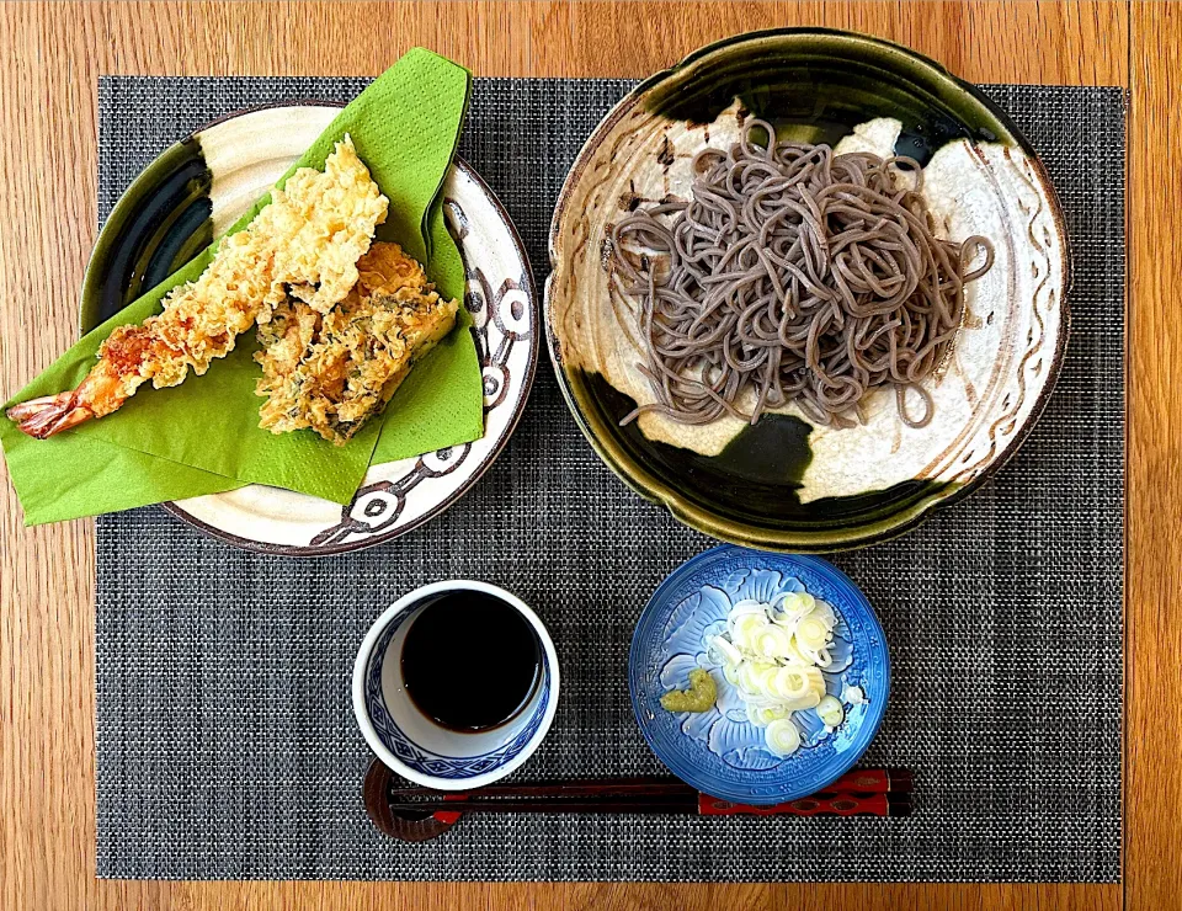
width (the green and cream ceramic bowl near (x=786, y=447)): 8 in
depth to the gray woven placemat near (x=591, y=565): 21 in
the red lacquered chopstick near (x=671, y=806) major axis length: 9 in
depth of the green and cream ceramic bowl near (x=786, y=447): 20 in
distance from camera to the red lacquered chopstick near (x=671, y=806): 20 in
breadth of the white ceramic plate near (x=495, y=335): 7 in
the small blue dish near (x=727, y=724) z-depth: 20 in
